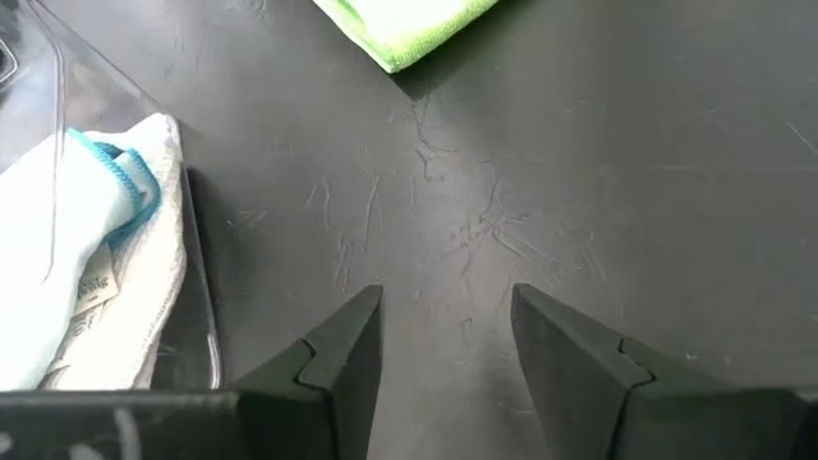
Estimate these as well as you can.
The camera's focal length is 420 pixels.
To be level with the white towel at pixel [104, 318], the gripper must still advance 8 cm.
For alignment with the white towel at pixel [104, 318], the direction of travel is left.
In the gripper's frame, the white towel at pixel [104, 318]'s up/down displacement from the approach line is 5 cm down.
